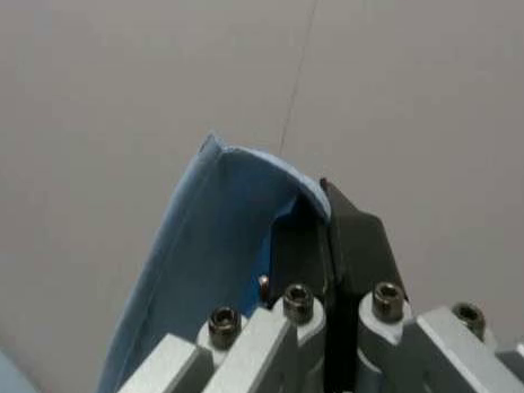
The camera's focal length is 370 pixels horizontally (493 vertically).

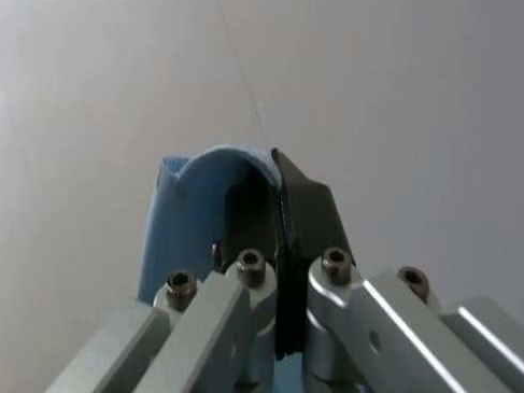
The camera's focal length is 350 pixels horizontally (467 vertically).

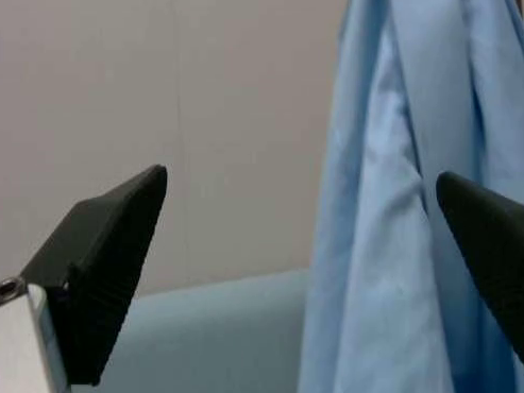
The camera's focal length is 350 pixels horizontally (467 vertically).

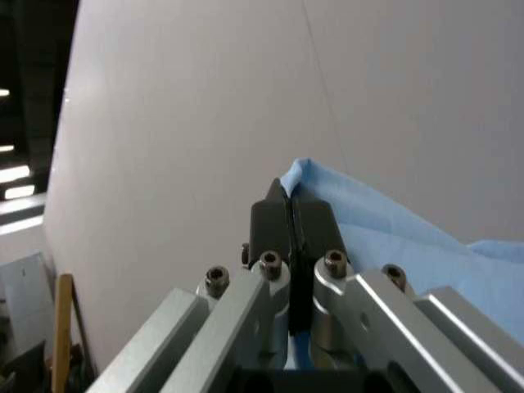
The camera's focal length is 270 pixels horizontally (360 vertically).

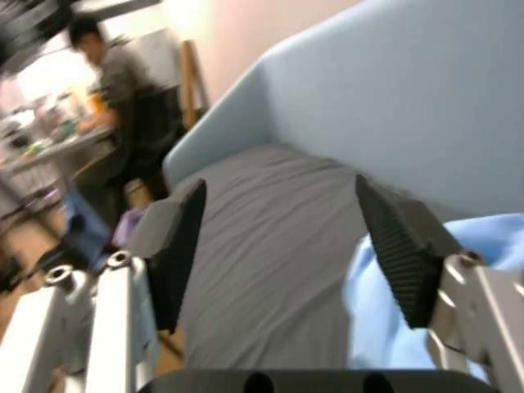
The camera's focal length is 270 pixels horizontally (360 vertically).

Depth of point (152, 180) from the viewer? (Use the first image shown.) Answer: It's about 737 mm away.
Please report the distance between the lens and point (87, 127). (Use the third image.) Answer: That's 656 mm.
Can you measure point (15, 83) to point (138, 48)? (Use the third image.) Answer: Roughly 220 mm.
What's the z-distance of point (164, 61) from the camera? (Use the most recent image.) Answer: The camera is 4546 mm from point (164, 61).
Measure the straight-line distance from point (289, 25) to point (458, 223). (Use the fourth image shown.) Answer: It's about 415 mm.
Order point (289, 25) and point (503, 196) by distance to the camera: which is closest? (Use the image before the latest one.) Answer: Point (503, 196) is closer to the camera.
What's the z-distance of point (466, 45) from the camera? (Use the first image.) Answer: Point (466, 45) sits about 496 mm away.
